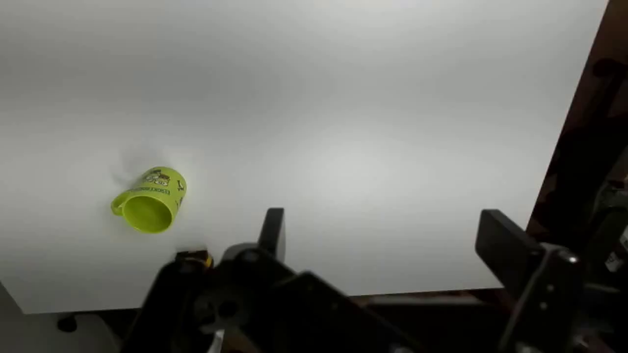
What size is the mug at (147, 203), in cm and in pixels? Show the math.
Actual size ≈ 12.5 cm
Edge pixels: (131, 226), (173, 169)
Size in pixels = √((173 - 131)² + (226 - 169)²) = 71 px
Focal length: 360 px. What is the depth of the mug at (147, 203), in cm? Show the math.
Distance = focal length × actual size / size in pixels = 360 × 12.5 / 71 = 63.4 cm
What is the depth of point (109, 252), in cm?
79.5
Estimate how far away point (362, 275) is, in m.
0.873
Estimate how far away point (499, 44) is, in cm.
59.1
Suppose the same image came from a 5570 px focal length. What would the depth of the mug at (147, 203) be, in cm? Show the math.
Distance = focal length × actual size / size in pixels = 5570 × 12.5 / 71 = 980.6 cm
